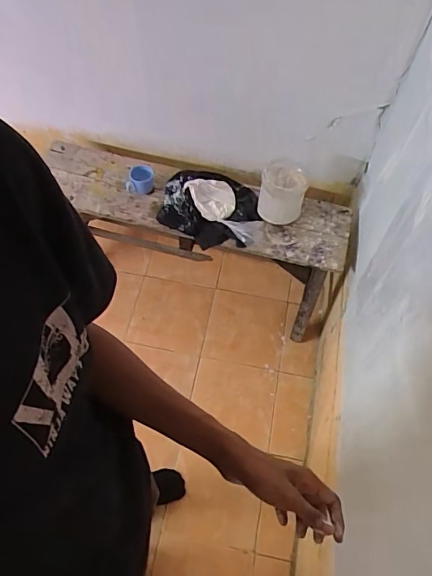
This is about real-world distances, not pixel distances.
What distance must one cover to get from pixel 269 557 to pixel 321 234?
99.8cm

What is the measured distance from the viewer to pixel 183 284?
6.138 feet

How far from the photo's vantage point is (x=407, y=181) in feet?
3.566

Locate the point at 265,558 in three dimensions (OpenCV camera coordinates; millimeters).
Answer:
(148, 817, 1362)

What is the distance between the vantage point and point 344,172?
5.048 feet

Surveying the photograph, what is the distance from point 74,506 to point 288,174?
1.122 metres

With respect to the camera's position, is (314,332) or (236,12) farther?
(314,332)

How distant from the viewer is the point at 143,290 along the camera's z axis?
1849mm

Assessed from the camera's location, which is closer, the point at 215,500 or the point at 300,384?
the point at 215,500

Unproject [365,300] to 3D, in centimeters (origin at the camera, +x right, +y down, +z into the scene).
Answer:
(40.4, 3.3, 121.4)

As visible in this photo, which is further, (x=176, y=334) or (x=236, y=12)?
(x=176, y=334)

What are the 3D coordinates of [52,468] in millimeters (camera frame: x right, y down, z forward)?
(-228, 251, 628)

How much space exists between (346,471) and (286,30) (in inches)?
40.67

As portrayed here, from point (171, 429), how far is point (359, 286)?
3.049 feet

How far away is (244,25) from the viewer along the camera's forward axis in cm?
117.4

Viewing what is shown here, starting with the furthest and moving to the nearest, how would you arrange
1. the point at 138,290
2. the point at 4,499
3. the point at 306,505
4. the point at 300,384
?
the point at 138,290 → the point at 300,384 → the point at 4,499 → the point at 306,505

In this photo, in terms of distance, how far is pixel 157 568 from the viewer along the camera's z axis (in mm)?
1371

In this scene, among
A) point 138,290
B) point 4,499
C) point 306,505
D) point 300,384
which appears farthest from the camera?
point 138,290

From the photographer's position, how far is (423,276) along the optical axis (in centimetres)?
84.7

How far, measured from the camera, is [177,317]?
1792 mm

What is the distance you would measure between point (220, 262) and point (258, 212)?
52.8 centimetres

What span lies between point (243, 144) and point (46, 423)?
59.21 inches

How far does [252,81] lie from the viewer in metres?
1.380
